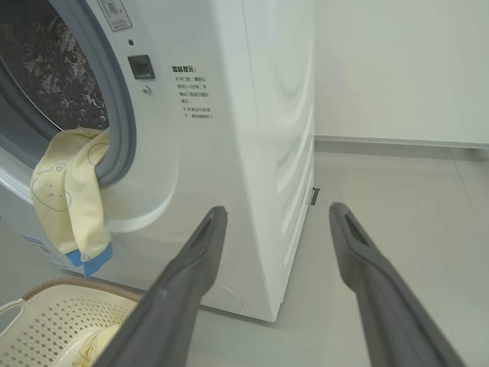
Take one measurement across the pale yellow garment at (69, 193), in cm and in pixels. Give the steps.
True size ≈ 20.0 cm
Edge pixels: (68, 130), (71, 251)
Apparent size = √((71 - 68)² + (251 - 130)²) = 121 px
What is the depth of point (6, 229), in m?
0.777
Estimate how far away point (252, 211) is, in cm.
30.5
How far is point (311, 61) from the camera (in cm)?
54.0
